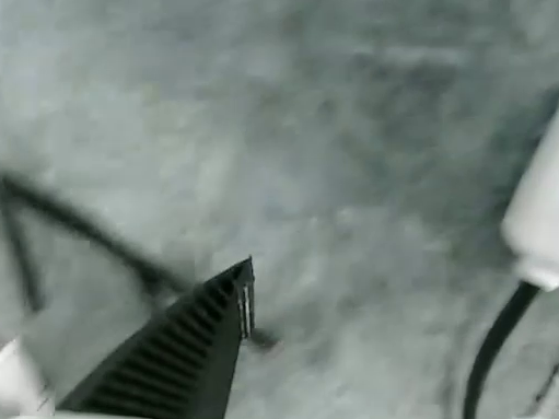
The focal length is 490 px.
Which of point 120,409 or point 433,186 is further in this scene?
point 433,186

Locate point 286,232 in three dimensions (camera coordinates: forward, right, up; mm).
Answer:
(156, 2, -7)

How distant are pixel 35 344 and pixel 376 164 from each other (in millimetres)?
146

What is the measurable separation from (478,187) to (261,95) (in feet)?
0.221

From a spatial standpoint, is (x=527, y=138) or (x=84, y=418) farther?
(x=527, y=138)

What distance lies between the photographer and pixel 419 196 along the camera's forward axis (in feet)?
0.474

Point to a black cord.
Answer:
(491, 348)

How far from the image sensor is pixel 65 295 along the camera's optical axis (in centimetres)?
18.1

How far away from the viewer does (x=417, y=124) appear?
0.137 metres

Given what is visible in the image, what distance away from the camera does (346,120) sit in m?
0.140

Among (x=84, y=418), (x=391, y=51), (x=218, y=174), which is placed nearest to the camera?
(x=84, y=418)

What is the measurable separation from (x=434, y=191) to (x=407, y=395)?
0.072 m

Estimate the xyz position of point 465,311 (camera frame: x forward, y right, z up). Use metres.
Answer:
(0.154, 0.058, -0.032)

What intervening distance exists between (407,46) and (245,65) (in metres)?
0.045

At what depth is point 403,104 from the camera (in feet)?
0.446

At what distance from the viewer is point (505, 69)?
0.129m

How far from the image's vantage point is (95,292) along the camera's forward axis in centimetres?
17.8

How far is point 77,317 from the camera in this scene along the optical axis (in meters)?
0.183
